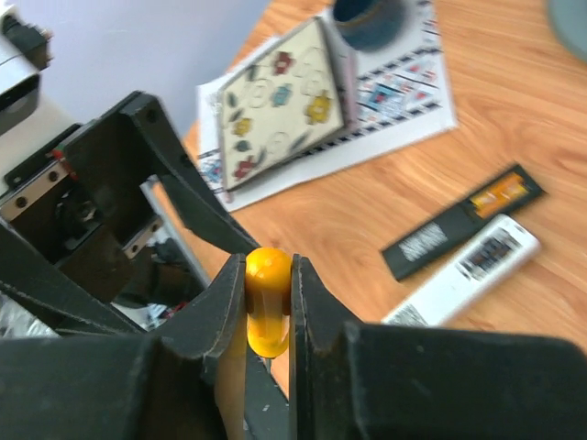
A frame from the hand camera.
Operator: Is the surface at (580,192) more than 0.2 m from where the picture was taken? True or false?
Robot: True.
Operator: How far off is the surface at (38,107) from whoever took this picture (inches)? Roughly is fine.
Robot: 7 in.
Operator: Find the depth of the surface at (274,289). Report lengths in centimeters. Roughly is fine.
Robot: 12 cm.
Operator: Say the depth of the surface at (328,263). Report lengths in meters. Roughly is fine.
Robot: 0.47 m.
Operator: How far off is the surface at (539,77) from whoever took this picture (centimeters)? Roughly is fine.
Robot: 38 cm.
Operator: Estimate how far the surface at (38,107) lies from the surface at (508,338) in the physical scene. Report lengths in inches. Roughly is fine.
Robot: 9 in.
